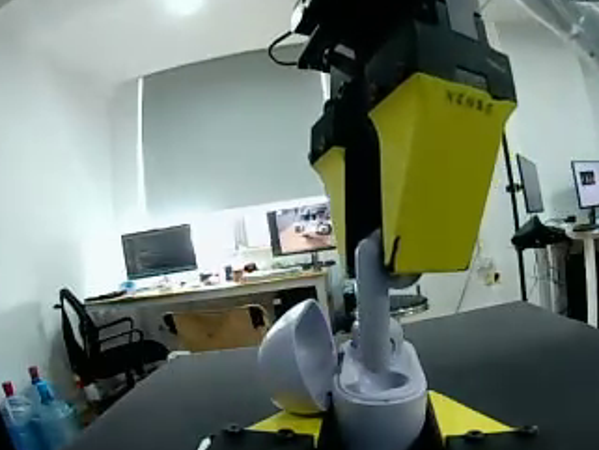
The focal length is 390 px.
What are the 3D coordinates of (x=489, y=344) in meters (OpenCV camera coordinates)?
(0.252, 0.162, 0.466)

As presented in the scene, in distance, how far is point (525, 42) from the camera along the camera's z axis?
103.04 inches

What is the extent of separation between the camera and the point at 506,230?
2.70 metres

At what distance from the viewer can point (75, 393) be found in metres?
2.12

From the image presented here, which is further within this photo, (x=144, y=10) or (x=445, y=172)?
(x=144, y=10)

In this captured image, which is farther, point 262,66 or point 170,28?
point 262,66

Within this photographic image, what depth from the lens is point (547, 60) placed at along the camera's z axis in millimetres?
2592

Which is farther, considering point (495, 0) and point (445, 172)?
point (495, 0)

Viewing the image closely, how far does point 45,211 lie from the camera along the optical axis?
222.6 cm

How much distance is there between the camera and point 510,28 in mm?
2635

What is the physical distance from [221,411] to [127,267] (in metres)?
2.64

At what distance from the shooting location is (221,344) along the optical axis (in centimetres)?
158.6

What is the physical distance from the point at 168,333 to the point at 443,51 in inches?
115.36

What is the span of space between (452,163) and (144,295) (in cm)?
253.3

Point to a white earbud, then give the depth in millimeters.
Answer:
[370, 316], 86 millimeters

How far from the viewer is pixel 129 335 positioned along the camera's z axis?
2554mm

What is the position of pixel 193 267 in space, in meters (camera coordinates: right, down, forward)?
(-0.783, 0.300, 2.792)

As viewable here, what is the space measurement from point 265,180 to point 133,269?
1208 mm
